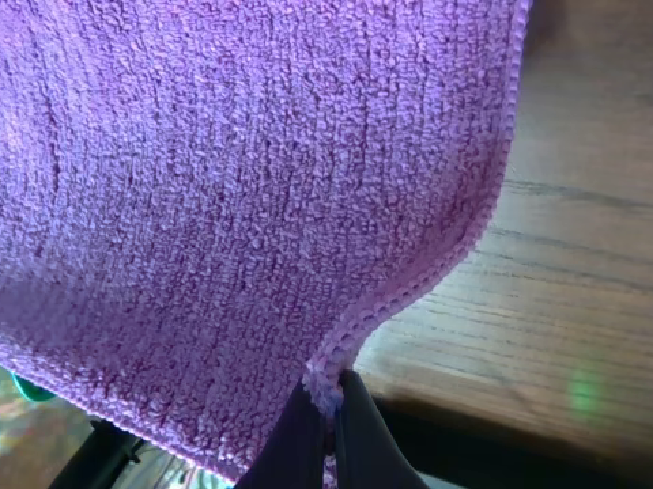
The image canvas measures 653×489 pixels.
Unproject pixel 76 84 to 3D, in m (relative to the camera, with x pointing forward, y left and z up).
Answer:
(0.159, 0.091, 0.058)

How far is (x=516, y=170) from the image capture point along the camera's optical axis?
129 mm

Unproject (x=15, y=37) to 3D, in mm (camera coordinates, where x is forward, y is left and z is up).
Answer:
(159, 114, 76)

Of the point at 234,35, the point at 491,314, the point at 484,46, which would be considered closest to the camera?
the point at 484,46

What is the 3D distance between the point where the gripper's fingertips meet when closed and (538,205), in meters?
0.088

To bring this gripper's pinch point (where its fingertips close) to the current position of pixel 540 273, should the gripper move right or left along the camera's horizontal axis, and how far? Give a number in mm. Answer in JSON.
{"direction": "right", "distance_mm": 72}

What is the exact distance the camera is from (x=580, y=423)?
7.33 inches

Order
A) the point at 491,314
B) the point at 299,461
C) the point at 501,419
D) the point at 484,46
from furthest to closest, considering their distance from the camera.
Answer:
the point at 501,419 → the point at 491,314 → the point at 484,46 → the point at 299,461

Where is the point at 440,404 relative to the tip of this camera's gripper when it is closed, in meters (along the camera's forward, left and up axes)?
(0.118, -0.056, -0.043)

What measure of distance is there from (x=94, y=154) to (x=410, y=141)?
0.123m

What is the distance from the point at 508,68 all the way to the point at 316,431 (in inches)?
3.72

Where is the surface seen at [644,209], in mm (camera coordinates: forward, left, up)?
(122, -88, 10)

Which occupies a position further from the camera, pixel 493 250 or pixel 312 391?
pixel 493 250

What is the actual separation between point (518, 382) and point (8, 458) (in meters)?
1.268

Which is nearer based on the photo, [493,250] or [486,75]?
[486,75]

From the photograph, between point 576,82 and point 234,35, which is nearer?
point 576,82

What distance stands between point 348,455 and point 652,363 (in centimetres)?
14.3

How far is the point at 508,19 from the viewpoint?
0.340 ft

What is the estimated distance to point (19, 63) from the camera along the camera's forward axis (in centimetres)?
16.4

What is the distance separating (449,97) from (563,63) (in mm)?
28

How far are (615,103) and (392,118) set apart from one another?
55 mm

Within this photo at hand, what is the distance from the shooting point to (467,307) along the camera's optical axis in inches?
6.64

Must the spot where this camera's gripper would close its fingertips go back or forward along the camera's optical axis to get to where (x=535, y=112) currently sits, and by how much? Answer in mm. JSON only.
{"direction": "forward", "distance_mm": 22}

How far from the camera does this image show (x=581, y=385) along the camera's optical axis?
0.172 m

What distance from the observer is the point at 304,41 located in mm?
123

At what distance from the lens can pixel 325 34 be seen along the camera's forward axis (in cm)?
12.0

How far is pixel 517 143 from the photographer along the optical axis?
12.3 centimetres
